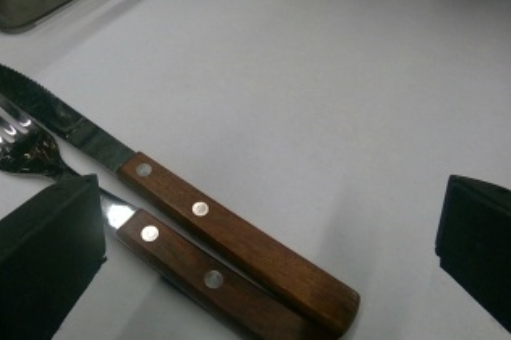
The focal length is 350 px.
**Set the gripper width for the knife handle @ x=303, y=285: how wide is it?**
About 1.4 cm

